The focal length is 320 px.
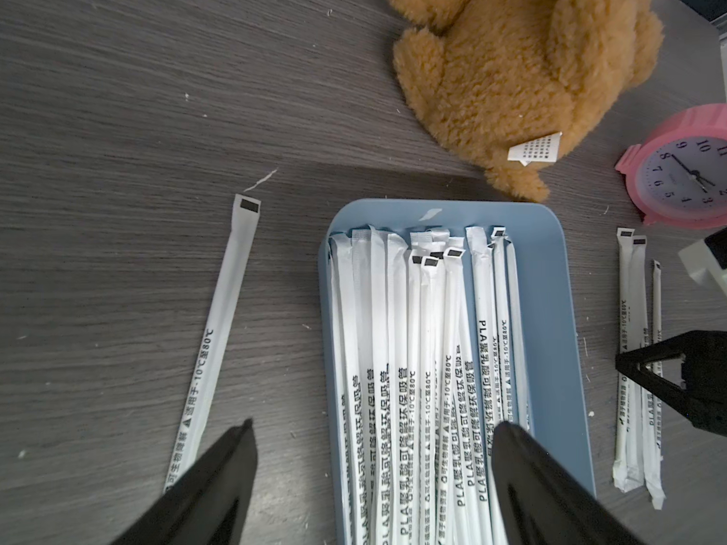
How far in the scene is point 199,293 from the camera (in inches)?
6.94

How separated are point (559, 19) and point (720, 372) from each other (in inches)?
9.67

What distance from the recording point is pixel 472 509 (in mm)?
223

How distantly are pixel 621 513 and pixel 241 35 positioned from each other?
485 mm

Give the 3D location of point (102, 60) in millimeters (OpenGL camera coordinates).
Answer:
(-135, 103, -166)

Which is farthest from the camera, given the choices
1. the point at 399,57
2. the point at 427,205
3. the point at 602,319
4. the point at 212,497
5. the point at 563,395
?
the point at 602,319

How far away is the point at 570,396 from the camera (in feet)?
0.782

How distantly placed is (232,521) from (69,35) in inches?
8.63

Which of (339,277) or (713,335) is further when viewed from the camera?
(713,335)

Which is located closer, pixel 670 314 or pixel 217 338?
pixel 217 338

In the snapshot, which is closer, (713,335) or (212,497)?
(212,497)

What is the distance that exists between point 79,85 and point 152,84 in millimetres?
32

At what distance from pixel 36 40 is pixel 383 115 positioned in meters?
0.190

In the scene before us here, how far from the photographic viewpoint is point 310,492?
0.193m

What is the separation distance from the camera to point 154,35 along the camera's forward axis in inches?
6.94

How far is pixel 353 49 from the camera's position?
8.94 inches

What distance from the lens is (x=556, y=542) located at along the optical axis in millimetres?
68

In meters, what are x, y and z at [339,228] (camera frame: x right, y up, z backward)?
(-0.014, 0.025, -0.193)

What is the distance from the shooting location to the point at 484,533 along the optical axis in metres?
0.225

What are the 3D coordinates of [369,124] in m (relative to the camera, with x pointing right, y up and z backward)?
(0.004, 0.099, -0.228)

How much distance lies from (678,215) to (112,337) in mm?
501

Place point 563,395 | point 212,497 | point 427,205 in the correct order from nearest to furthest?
point 212,497, point 427,205, point 563,395

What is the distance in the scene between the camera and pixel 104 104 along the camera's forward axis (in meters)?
0.165
